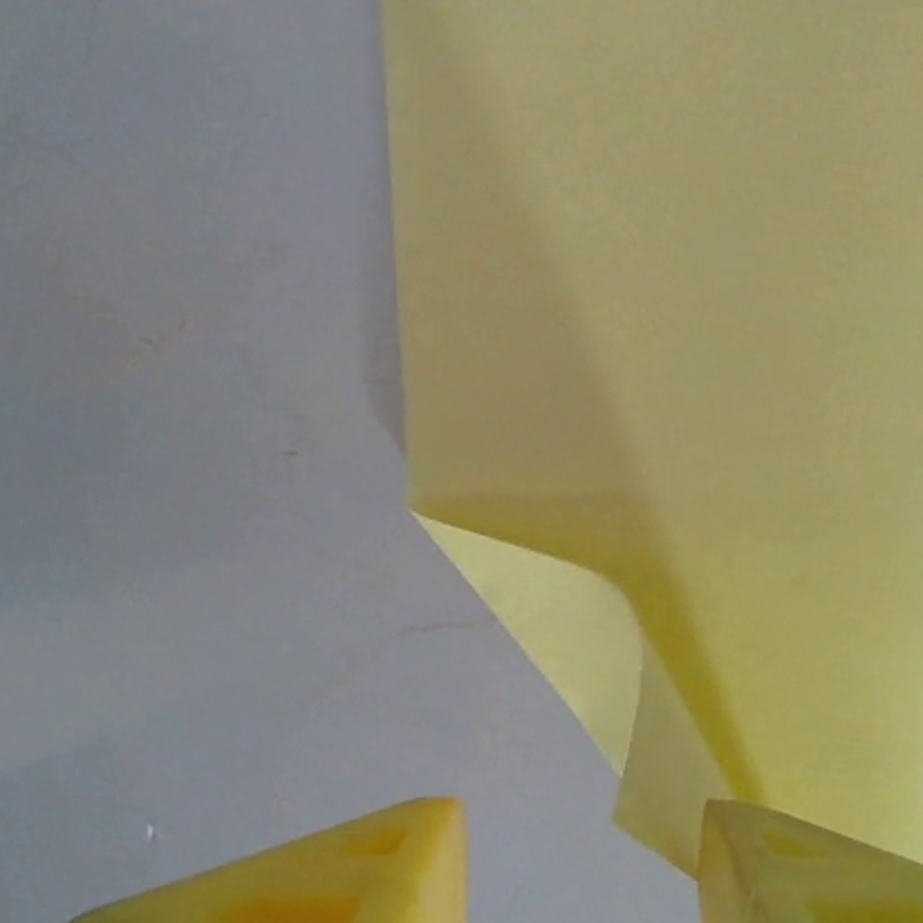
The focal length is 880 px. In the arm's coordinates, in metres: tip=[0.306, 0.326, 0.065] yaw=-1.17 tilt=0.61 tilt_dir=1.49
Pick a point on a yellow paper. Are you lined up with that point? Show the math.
Yellow paper: pixel (697, 213)
Spot straight below the gripper: (756, 691)
Gap right in the image ≈ -0.012 m
Gap up in the image ≈ 0.071 m
Image right, in the arm's axes = (cos(yaw), sin(yaw)) = (cos(-1.17), sin(-1.17)) = (0.390, -0.921)
Image up, in the arm's axes = (-sin(yaw), cos(yaw)) = (0.921, 0.390)
Move = gap right × image right + gap up × image up = -0.012 × (0.390, -0.921) + 0.071 × (0.921, 0.390) = (0.061, 0.039) m
Goal = tip + move = (0.306, 0.326) + (0.061, 0.039) = (0.367, 0.365) m
Length of the move = √(0.061² + 0.039²) = 0.072 m
Lined up (within 0.02 m)? 0.072 ≥ 0.02, so no
